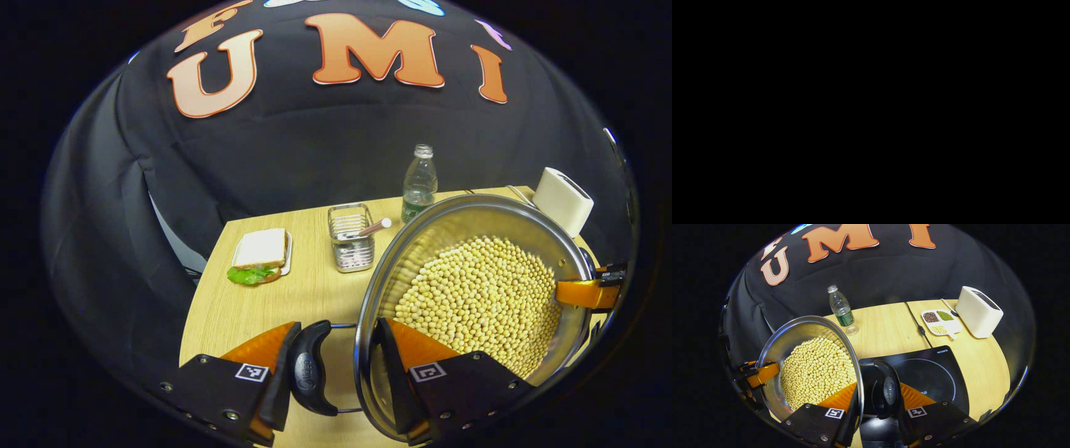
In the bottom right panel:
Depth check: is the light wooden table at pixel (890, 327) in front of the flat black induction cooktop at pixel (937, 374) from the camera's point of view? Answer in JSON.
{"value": false}

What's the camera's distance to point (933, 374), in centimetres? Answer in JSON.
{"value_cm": 20}

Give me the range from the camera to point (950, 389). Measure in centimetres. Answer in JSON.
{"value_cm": 16}

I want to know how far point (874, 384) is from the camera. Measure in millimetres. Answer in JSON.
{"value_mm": 202}

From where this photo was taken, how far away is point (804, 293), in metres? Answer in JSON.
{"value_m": 0.50}

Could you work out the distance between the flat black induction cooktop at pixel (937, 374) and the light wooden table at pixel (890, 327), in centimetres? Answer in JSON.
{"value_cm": 25}

